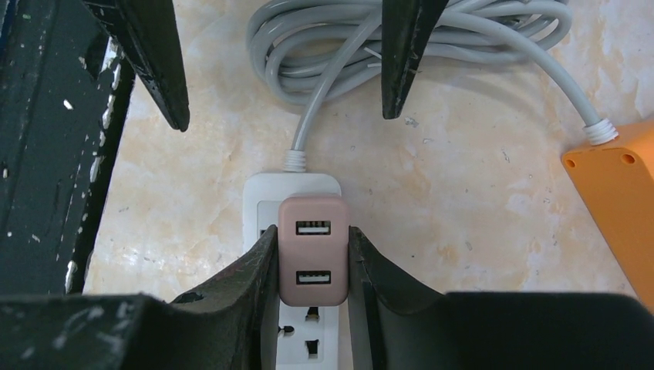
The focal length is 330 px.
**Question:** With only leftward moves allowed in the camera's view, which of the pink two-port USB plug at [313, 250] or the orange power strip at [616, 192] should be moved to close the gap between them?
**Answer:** the orange power strip

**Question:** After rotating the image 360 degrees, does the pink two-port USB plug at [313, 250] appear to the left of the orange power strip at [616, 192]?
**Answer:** yes

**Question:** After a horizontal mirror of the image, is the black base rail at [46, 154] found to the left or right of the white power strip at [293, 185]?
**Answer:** right

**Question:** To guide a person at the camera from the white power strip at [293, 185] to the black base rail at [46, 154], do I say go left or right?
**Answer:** left

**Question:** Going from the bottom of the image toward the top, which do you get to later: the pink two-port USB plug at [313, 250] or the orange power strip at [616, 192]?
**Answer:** the orange power strip

